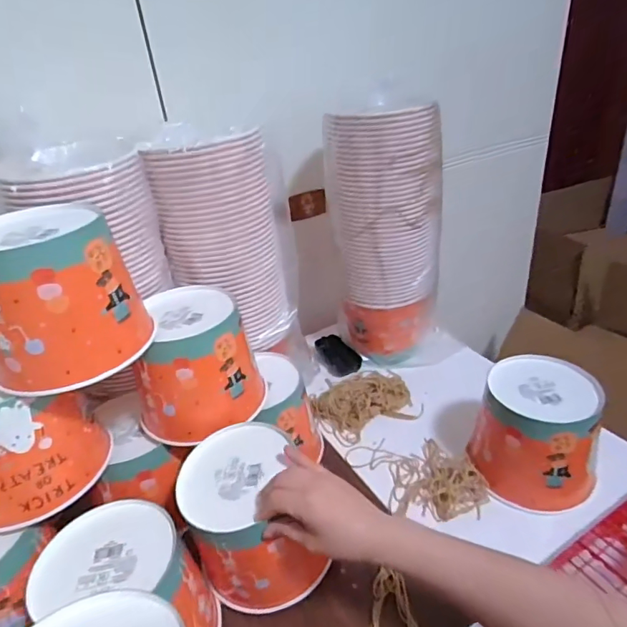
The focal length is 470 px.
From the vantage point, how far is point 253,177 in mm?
641

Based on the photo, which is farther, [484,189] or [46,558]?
[484,189]

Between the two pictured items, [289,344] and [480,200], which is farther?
[480,200]

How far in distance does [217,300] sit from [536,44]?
104.8cm

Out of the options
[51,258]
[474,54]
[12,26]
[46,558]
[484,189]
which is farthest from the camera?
[484,189]

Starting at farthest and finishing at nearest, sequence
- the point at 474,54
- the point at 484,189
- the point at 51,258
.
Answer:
the point at 484,189 → the point at 474,54 → the point at 51,258

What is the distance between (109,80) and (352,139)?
368 millimetres

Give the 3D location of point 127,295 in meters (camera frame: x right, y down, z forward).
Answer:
(-0.185, -0.018, 0.467)

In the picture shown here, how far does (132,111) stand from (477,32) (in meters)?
0.949

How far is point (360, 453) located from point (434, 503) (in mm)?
131

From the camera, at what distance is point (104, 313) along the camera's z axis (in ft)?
1.444

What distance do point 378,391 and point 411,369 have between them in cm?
11.3

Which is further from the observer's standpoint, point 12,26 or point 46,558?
point 12,26

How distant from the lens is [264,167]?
662mm

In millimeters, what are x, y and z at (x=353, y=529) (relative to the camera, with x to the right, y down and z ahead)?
(35, 190, 414)

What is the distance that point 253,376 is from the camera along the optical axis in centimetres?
58.9

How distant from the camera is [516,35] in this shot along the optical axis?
3.745ft

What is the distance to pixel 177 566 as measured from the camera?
0.441 m

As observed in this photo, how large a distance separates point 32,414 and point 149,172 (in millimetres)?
310

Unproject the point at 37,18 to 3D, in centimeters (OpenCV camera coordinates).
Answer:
(-37.4, -39.9, 63.6)

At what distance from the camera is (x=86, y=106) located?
27.36 inches

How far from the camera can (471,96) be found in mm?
1301

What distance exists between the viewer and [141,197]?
57.8cm
